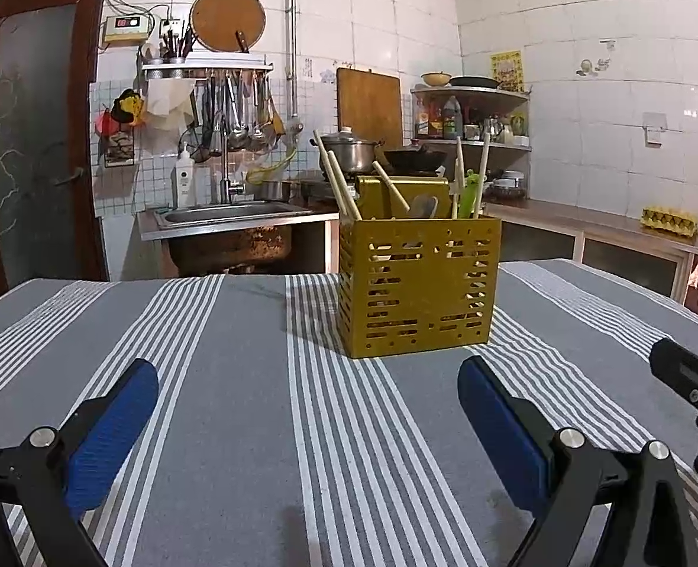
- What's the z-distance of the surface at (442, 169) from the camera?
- 2051 millimetres
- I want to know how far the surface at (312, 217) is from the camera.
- 1180 millimetres
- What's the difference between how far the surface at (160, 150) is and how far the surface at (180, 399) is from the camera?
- 1075 millimetres
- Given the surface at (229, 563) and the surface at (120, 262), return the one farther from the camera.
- the surface at (120, 262)
